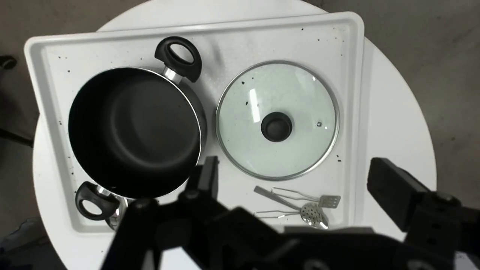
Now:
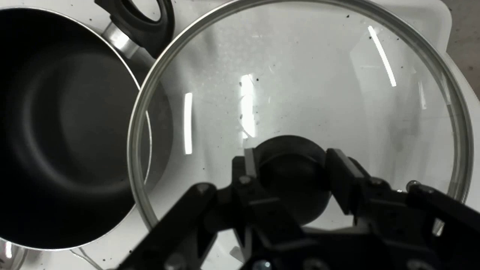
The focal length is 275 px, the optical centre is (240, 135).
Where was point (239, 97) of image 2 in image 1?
[243, 91]
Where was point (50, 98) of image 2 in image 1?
[125, 112]
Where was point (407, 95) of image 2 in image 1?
[348, 71]
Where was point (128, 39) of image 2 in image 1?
[175, 73]
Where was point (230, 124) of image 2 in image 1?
[241, 109]
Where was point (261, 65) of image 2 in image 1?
[254, 69]
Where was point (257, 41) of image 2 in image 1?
[248, 54]
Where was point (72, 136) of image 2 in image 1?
[143, 134]
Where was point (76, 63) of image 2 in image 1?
[138, 88]
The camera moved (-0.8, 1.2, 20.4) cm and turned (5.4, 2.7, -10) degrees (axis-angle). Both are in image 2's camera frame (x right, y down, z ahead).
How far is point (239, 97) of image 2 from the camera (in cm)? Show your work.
Same point in image 1: (243, 91)
Lens distortion: small
Without the rotation = (243, 91) rotated by (-5.4, -2.7, 10) degrees = (235, 117)
Disparity in y = 117 - 97 = 20 px
Pixels from centre = 117 - 135 = -18 px
Depth = (focal length * move down - pixels from centre * move ahead) / disparity = (275 * 1.2 - (-18) * 20.4) / 20 = (330 - (-367.2)) / 20 = 697.2 / 20 = 34.9 cm
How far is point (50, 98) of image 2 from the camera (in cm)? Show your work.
Same point in image 1: (125, 112)
Lens distortion: small
Without the rotation = (125, 112) rotated by (-5.4, -2.7, 10) degrees = (114, 117)
Disparity in x = 114 - 50 = 64 px
Pixels from centre = 114 - 240 = -126 px
Depth = (focal length * move right - pixels from centre * move ahead) / disparity = (275 * (-0.8) - (-126) * 20.4) / 64 = (-220 - (-2570.4)) / 64 = 2350.4 / 64 = 36.7 cm
